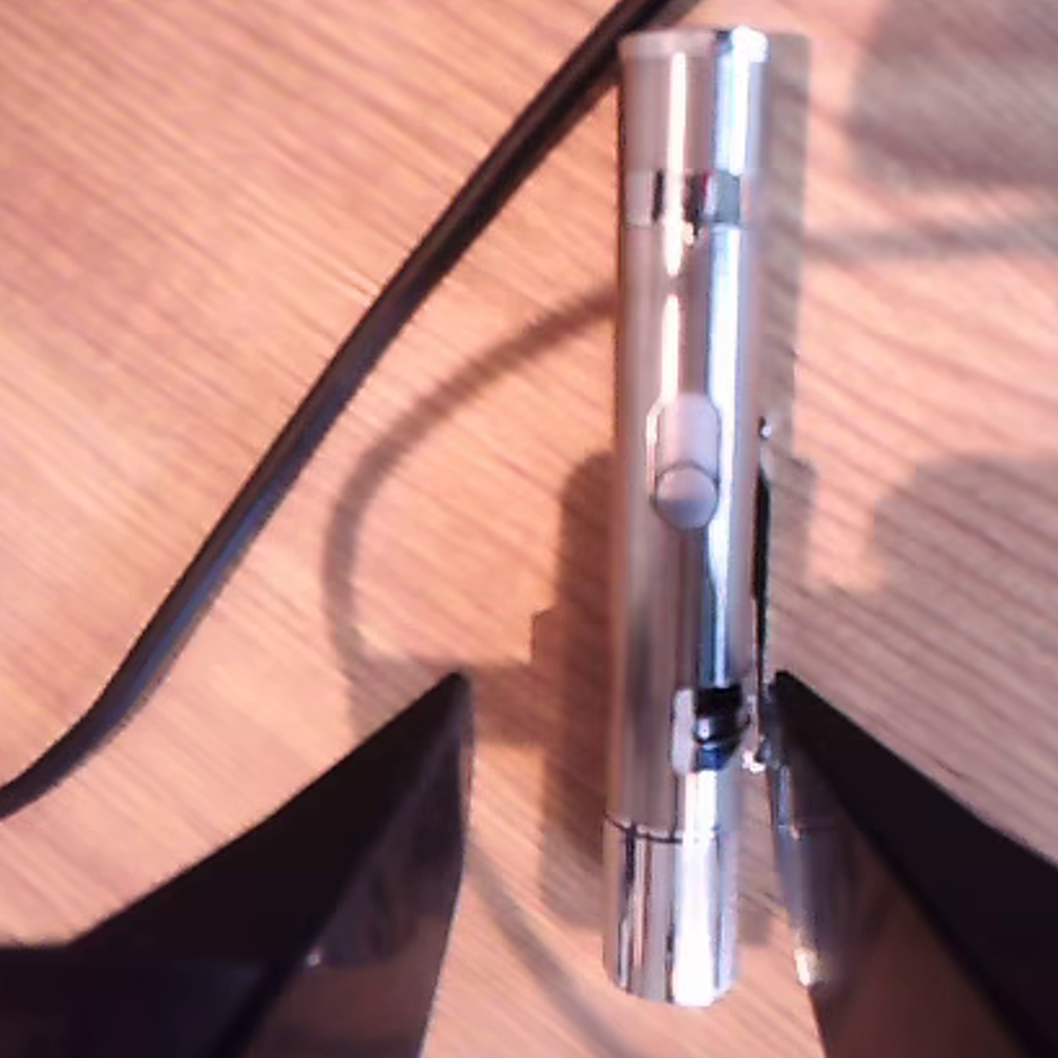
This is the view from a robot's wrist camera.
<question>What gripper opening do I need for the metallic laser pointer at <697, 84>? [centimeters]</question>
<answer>approx. 1.5 cm</answer>
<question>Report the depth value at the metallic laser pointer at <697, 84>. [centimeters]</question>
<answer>approx. 12.1 cm</answer>
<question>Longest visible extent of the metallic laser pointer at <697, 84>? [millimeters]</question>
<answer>approx. 110 mm</answer>
